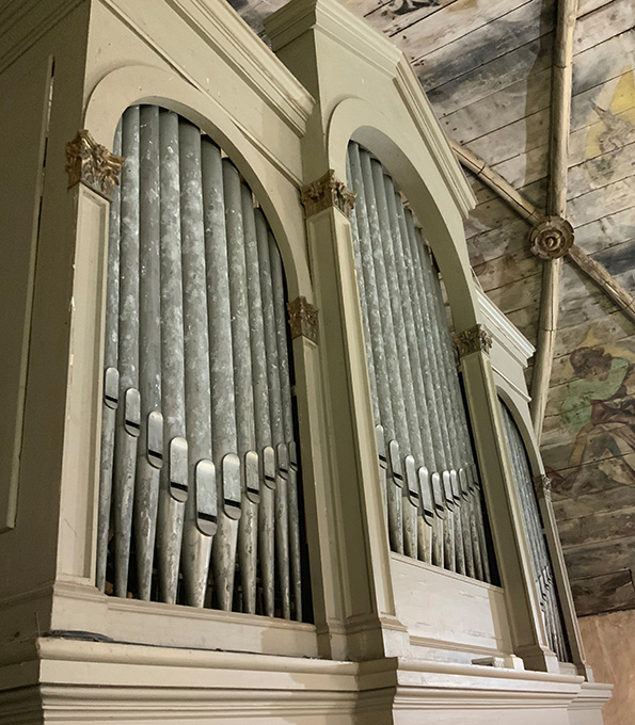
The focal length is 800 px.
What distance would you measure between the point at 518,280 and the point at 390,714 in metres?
7.14

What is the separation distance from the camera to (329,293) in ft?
12.2

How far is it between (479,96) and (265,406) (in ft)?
18.9

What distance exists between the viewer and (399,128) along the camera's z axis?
520 centimetres

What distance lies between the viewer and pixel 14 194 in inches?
113

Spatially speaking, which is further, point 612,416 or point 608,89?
point 612,416

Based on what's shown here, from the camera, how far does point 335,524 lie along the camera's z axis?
10.5 ft

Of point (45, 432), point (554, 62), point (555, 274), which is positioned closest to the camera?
point (45, 432)

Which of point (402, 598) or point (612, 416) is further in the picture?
point (612, 416)

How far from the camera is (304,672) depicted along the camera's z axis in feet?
8.44

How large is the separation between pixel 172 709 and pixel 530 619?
2.97 m

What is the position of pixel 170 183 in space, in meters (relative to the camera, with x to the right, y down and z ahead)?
(-0.58, -0.71, 3.17)

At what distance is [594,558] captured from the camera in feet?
32.0

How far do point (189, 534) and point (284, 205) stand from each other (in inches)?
70.9

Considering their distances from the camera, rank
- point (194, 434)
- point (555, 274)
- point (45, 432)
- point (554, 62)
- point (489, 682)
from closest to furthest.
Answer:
point (45, 432) → point (194, 434) → point (489, 682) → point (554, 62) → point (555, 274)

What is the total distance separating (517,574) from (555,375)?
17.7 feet

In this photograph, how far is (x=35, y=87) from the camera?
302 centimetres

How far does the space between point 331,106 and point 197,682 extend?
10.4ft

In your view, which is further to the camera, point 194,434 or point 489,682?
point 489,682

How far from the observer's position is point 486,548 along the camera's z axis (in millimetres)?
4680

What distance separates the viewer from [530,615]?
15.0ft

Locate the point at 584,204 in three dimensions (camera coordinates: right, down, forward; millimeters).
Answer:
(2893, -1718, 8656)

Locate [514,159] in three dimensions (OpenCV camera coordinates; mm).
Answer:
(2086, -2148, 8438)
